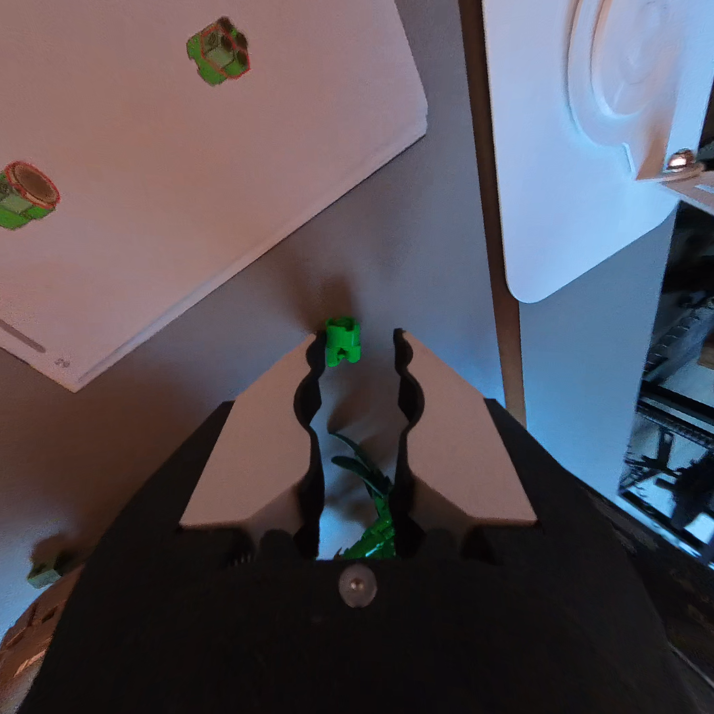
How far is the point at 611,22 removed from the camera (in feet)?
0.461

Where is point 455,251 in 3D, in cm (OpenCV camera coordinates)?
(5.2, -5.6, 16.9)

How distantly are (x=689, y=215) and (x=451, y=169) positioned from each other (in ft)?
5.999

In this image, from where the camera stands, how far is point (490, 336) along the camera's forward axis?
0.208 m

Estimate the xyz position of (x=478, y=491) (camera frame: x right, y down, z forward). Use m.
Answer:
(0.026, 0.029, 0.068)

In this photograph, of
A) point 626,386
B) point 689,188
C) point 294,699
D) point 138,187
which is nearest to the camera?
point 294,699

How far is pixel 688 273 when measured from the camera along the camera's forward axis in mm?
1621

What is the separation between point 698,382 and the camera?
240.4 cm

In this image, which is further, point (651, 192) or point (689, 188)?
point (651, 192)

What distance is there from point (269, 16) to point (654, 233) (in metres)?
0.284

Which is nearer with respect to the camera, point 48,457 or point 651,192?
point 48,457

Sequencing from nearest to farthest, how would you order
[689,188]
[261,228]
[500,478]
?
[500,478] < [261,228] < [689,188]

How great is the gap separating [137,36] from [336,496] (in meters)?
0.220

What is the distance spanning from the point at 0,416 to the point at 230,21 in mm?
152

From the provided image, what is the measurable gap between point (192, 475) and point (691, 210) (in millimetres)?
1958

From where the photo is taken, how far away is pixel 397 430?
206 mm

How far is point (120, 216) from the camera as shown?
0.353ft

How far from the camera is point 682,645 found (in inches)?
4.24

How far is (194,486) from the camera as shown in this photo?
0.070 m

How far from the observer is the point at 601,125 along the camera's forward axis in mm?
165

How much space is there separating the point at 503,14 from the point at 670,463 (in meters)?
3.406

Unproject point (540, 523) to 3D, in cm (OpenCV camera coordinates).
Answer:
(3.6, 3.3, 6.2)

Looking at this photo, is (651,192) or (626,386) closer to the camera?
(651,192)
